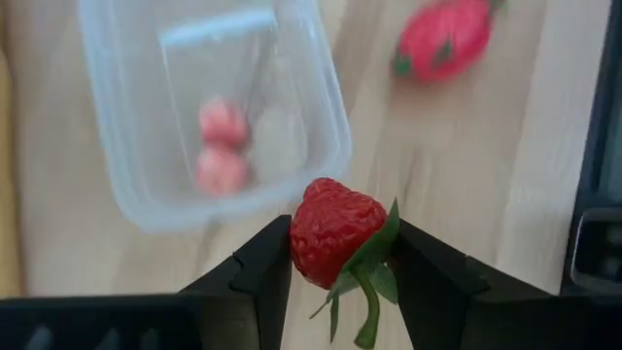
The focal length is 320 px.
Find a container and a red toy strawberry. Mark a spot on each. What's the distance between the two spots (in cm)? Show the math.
Container: pixel (178, 52), depth ≈ 22.0 cm
Red toy strawberry: pixel (344, 229), depth ≈ 8.9 cm
Offset across the image ≈ 14.6 cm
Depth offset = 22.0 − 8.9 = 13.1 cm
Total distance = √(offset across the image² + depth offset²) = √(14.6² + 13.1²) = 19.6 cm
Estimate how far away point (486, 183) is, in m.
0.208
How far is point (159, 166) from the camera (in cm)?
21.0
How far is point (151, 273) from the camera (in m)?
0.200
